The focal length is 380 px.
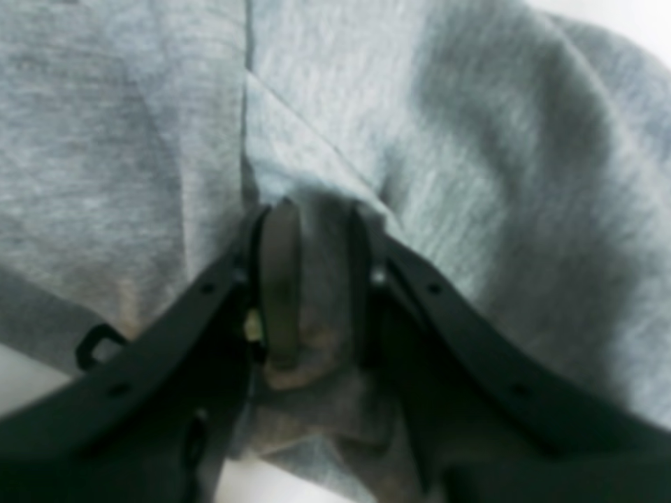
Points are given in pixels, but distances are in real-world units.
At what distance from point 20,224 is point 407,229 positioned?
0.113m

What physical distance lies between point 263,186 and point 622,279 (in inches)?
3.74

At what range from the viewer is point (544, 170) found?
103mm

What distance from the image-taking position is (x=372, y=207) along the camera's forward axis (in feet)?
0.346

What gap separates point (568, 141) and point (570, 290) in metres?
0.039

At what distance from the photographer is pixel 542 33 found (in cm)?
9.8

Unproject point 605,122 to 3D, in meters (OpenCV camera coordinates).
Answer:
(0.066, -0.032, 0.095)

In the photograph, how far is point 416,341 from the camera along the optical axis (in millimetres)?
76

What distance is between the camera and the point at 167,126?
0.343ft

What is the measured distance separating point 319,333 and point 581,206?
75 millimetres

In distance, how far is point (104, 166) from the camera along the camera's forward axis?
107 millimetres

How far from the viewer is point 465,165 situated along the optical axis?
10.9cm

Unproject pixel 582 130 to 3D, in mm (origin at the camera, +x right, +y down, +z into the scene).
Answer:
(62, -30, 97)

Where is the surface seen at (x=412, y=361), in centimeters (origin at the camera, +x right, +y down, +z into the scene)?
(1.6, 2.2, 7.9)

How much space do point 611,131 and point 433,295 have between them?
0.209 feet

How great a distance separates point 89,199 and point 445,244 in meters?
0.102

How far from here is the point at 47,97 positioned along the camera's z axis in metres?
0.093

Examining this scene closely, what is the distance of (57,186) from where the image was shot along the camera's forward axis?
0.345ft
